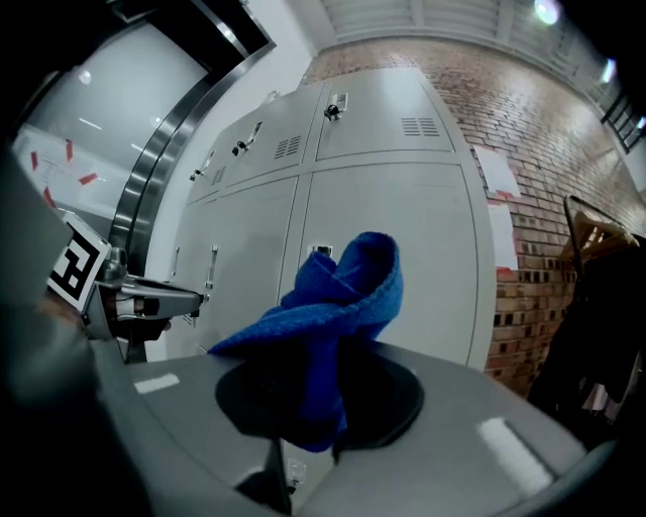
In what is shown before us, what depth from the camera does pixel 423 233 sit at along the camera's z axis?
0.185 metres

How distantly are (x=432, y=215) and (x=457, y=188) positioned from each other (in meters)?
0.067

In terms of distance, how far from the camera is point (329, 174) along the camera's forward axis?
25.8 cm

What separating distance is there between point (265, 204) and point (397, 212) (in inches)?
9.96

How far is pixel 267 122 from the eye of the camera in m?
0.396

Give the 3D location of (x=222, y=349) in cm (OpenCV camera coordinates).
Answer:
(-5.2, 4.7, 6.3)

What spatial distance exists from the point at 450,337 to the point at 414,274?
97 millimetres

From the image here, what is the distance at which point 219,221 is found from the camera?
1.175 feet

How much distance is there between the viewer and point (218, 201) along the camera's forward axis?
385 millimetres

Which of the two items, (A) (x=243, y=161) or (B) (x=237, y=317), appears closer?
(B) (x=237, y=317)

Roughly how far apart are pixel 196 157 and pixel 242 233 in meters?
0.655

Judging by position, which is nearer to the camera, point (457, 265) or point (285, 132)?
point (457, 265)

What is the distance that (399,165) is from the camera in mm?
214

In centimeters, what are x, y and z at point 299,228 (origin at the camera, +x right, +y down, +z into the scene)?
(-4.3, -5.0, 25.8)

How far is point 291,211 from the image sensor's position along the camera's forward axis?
27.2 centimetres

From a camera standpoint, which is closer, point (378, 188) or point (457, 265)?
point (457, 265)

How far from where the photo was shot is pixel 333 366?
79 mm
